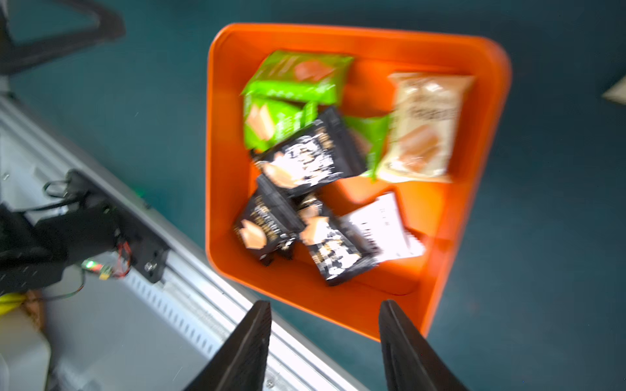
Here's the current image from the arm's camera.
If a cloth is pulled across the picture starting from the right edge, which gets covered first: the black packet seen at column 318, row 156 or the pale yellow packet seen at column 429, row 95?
the pale yellow packet
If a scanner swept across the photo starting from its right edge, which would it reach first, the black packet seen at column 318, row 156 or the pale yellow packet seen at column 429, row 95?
the pale yellow packet
